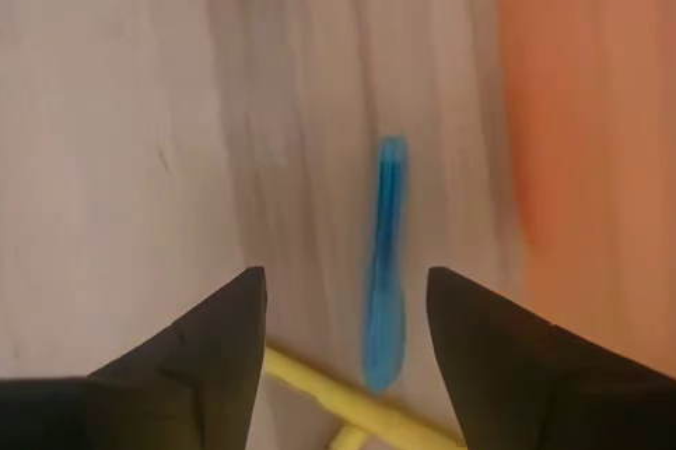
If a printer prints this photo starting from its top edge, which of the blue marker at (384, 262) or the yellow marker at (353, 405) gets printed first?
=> The blue marker
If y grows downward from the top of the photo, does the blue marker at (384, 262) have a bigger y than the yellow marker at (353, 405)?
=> No
